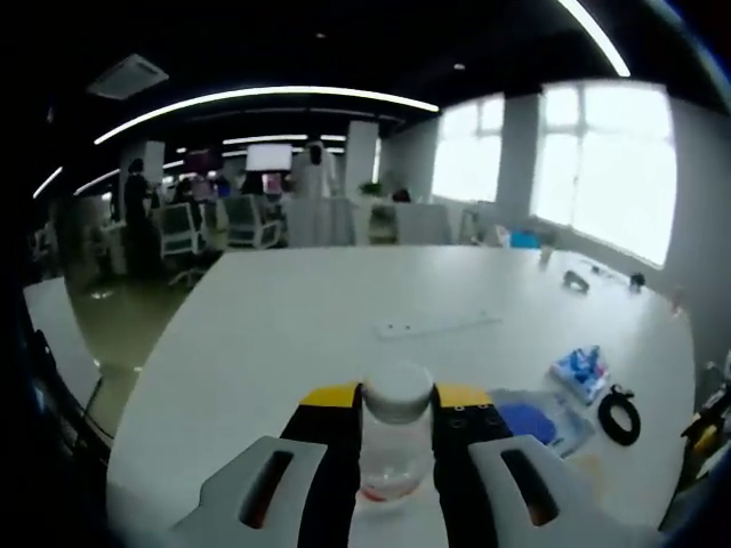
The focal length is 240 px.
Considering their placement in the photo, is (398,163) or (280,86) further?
(398,163)

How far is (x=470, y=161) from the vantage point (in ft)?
10.744

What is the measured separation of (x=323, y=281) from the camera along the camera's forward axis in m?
0.622

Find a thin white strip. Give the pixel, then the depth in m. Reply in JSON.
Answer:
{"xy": [440, 327], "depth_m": 0.470}

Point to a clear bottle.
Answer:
(396,440)

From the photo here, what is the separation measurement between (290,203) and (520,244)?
1.639 metres

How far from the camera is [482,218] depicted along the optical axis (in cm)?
181.6

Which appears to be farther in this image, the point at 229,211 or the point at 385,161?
the point at 385,161

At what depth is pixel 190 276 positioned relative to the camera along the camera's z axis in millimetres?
2050

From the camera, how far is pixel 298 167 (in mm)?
2297

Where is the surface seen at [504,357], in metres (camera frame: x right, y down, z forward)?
(0.205, 0.137, 0.383)

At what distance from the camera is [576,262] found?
122.3 centimetres

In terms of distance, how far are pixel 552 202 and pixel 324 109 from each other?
4392 mm

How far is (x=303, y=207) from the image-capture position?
134.7cm

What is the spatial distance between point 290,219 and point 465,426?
1430 mm

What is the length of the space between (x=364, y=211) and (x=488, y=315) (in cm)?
287.5

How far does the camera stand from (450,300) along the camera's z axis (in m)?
0.583

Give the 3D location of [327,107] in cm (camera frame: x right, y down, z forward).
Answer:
(-125.0, -349.1, 387.2)

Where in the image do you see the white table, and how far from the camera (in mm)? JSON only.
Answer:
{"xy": [297, 308], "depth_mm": 482}

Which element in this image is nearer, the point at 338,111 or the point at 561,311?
the point at 561,311
